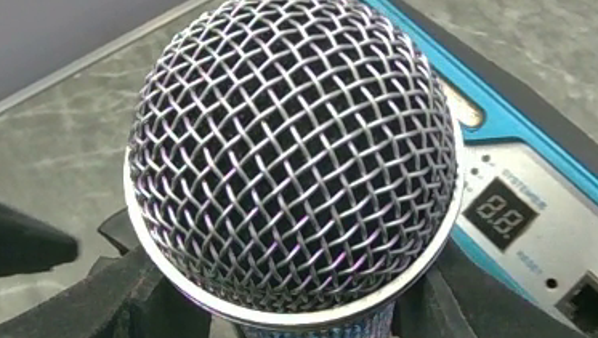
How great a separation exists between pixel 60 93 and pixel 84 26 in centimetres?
6.6

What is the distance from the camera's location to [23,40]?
0.578 meters

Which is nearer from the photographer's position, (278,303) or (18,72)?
(278,303)

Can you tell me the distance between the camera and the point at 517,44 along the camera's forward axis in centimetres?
52.9

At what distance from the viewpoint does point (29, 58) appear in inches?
23.46

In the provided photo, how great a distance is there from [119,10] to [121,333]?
552mm

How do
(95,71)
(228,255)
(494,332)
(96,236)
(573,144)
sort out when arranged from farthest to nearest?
(95,71) → (96,236) → (573,144) → (228,255) → (494,332)

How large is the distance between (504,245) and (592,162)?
0.112 feet

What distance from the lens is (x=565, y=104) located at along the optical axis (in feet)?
1.645

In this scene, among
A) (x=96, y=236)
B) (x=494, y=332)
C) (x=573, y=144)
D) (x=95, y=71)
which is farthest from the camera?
(x=95, y=71)

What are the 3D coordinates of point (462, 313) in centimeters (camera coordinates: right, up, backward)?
(2.1, -1.8, -8.9)

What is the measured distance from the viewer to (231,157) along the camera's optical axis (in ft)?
0.321

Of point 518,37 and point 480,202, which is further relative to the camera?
point 518,37

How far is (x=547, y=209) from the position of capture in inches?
7.62

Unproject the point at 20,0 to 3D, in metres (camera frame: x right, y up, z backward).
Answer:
(-0.217, 0.132, -0.546)

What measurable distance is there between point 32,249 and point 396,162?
0.545ft

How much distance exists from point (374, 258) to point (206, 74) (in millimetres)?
36

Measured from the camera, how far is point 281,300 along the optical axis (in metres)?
0.104

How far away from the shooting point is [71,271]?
505 millimetres

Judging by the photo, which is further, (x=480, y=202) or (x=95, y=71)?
(x=95, y=71)

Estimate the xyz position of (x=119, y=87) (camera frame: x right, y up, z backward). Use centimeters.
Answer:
(-14.4, 6.7, -56.6)

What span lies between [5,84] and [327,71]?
56.9 centimetres

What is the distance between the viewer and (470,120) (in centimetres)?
20.2
